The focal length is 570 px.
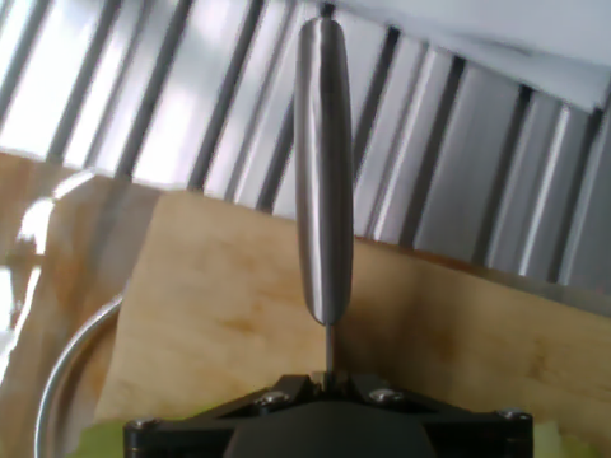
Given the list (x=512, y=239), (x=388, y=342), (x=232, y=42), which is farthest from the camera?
(x=232, y=42)

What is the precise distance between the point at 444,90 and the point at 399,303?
12.3 cm

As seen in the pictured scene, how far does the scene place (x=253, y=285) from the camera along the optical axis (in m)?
0.29

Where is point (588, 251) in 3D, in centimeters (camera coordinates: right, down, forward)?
(15.0, 1.2, 29.8)

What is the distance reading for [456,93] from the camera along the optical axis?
0.32 m

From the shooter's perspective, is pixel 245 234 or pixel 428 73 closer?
pixel 245 234

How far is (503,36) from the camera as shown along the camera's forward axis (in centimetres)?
30.7

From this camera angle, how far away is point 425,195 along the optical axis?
0.31 m

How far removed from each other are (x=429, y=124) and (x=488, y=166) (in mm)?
40

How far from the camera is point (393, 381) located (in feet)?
0.92

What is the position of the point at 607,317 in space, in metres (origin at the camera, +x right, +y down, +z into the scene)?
(0.157, 0.046, 0.292)

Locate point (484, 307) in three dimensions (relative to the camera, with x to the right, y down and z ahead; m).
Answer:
(0.088, 0.039, 0.280)

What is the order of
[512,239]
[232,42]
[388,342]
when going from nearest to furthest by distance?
[388,342] → [512,239] → [232,42]

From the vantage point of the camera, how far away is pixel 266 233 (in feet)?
0.96

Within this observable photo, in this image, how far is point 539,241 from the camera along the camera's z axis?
0.989 ft

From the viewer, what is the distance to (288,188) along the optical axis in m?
0.32

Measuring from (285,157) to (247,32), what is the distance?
0.251 ft

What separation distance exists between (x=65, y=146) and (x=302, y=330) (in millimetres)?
169

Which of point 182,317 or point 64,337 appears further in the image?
point 64,337

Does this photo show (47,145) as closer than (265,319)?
No

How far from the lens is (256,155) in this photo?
1.050 feet

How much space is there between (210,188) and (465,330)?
0.506 ft

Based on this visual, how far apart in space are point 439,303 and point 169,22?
0.22 metres
